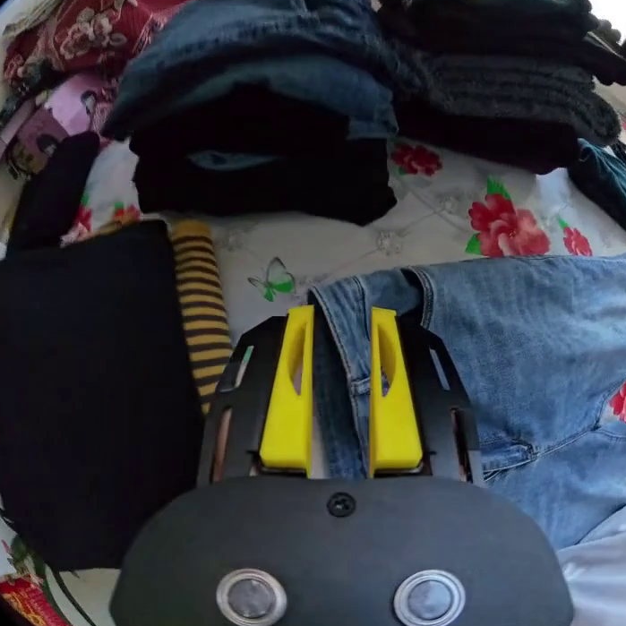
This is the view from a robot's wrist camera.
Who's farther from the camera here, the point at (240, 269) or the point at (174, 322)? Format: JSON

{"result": "point at (240, 269)"}

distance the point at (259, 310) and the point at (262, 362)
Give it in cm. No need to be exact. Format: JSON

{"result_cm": 18}

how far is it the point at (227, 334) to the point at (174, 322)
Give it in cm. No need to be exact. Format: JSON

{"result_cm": 8}

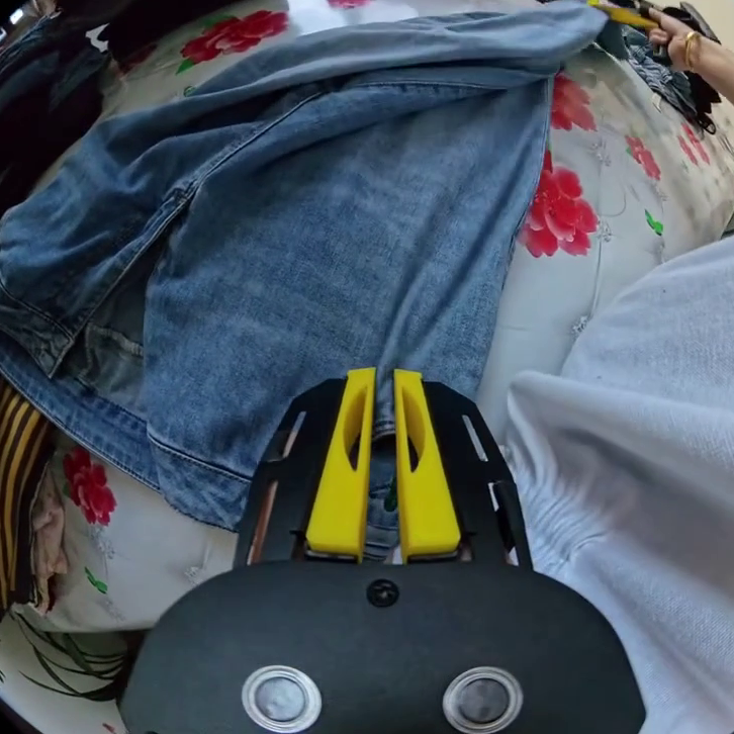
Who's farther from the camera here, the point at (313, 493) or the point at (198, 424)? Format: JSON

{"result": "point at (198, 424)"}

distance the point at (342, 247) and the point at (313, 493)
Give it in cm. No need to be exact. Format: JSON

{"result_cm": 14}

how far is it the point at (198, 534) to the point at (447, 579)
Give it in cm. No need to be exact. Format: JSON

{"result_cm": 20}

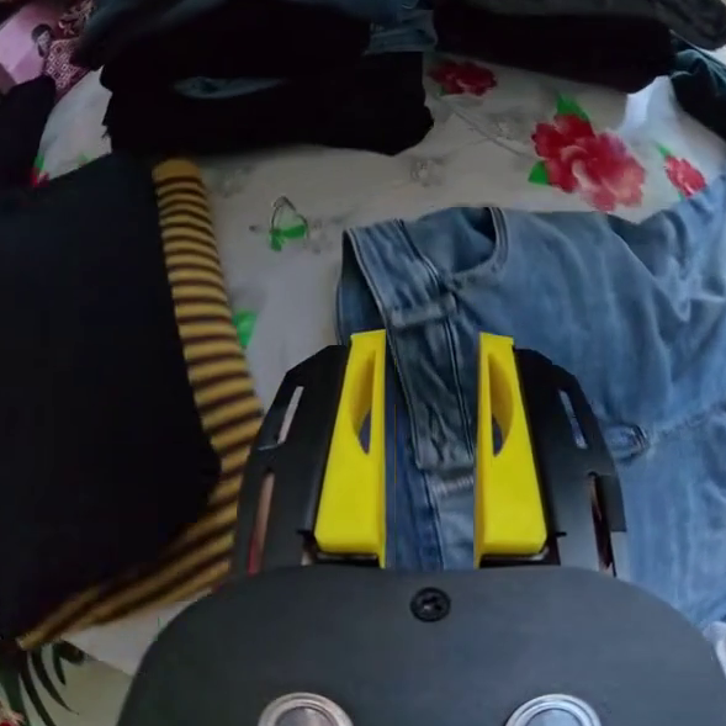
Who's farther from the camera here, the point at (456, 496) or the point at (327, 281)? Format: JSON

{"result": "point at (327, 281)"}

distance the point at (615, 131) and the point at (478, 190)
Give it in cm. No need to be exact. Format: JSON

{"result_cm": 21}

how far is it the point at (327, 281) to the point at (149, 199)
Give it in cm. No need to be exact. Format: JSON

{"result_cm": 14}

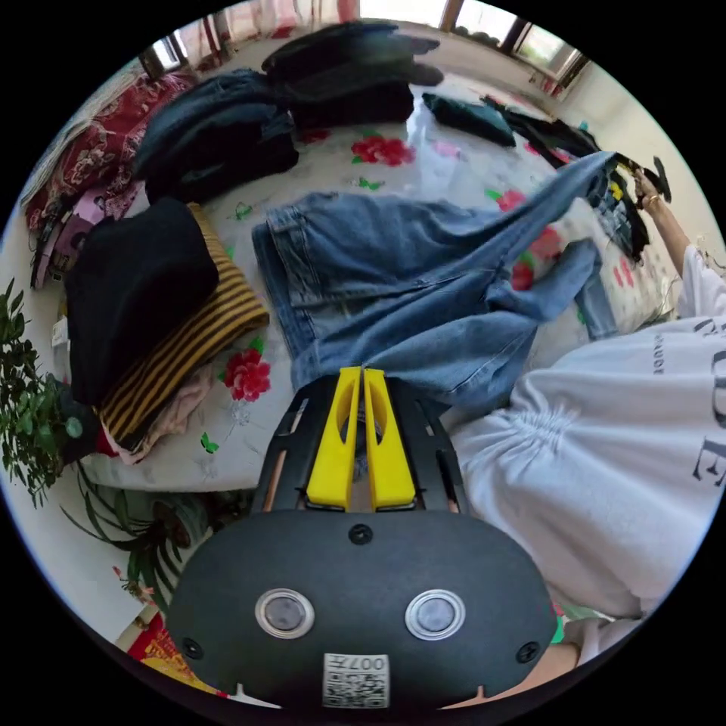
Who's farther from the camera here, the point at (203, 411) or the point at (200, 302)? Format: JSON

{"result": "point at (203, 411)"}

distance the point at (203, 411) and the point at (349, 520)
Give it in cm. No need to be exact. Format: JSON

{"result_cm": 32}

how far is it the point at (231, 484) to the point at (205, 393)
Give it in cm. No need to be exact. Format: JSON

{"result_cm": 15}

